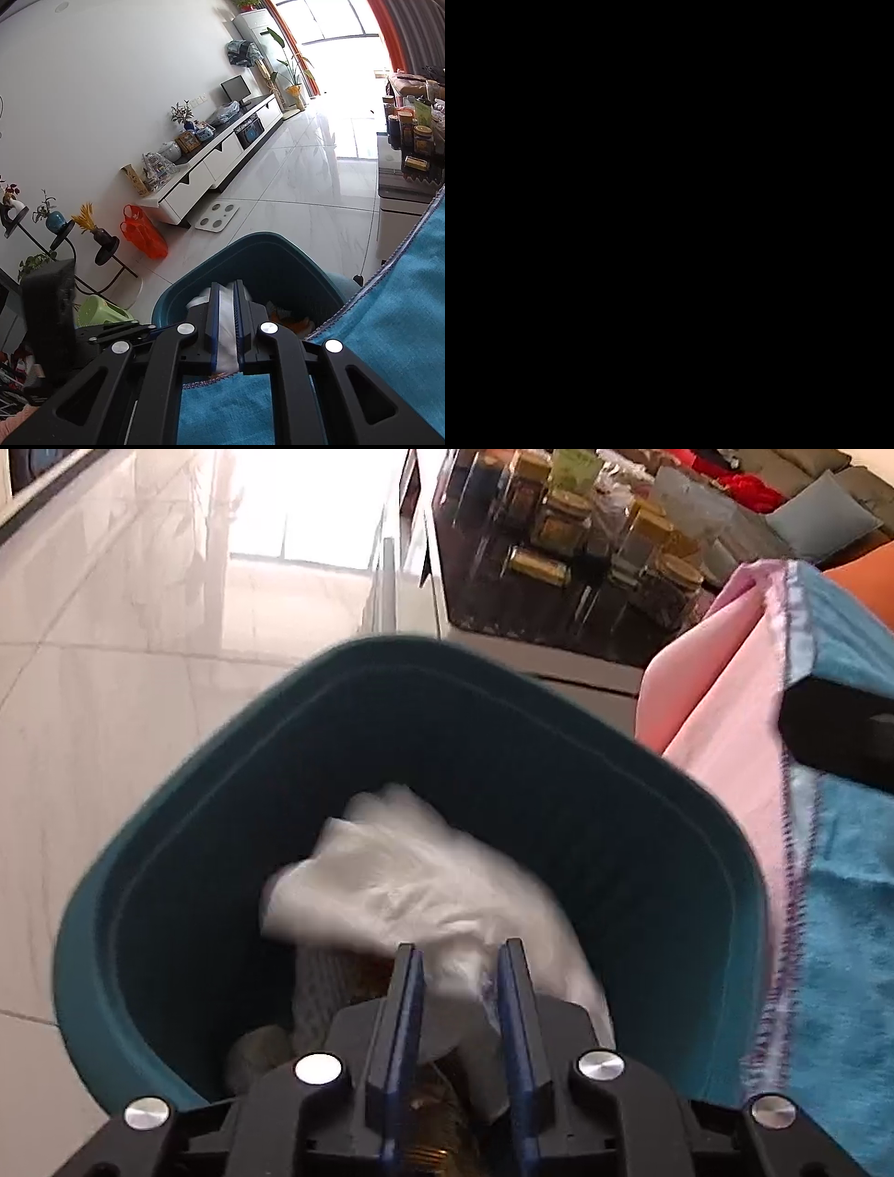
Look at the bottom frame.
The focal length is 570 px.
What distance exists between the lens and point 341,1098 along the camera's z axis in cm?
6.9

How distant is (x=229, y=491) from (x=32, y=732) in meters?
1.176

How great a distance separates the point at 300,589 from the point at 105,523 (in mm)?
721

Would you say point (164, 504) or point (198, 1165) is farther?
point (164, 504)

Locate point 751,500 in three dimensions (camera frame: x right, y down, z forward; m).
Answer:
(1.259, -1.292, 1.818)

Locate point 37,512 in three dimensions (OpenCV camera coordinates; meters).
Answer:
(-1.313, -0.953, 1.246)

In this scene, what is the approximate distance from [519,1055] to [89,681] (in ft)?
3.808

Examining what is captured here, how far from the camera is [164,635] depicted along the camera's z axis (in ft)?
3.513

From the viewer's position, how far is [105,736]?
2.881ft

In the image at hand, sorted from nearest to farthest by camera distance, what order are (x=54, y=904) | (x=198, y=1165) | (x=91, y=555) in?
(x=198, y=1165), (x=54, y=904), (x=91, y=555)

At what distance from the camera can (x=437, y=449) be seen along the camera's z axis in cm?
113.3

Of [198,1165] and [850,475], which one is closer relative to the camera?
[198,1165]

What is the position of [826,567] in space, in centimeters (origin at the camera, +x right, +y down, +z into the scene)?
(139.0, -89.8, 156.9)

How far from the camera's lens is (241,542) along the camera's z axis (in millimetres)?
1369

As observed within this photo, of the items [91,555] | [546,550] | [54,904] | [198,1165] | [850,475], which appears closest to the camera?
[198,1165]

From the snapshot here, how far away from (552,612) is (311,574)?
33.68 inches

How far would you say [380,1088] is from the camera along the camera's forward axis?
6.9cm

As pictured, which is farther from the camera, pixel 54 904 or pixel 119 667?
pixel 119 667

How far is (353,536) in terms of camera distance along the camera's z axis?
5.015 ft

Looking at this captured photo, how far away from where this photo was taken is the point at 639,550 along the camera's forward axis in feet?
2.667

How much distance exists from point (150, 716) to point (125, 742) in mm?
77

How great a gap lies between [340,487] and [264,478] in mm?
277

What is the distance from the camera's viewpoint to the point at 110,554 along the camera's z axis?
1.200 meters
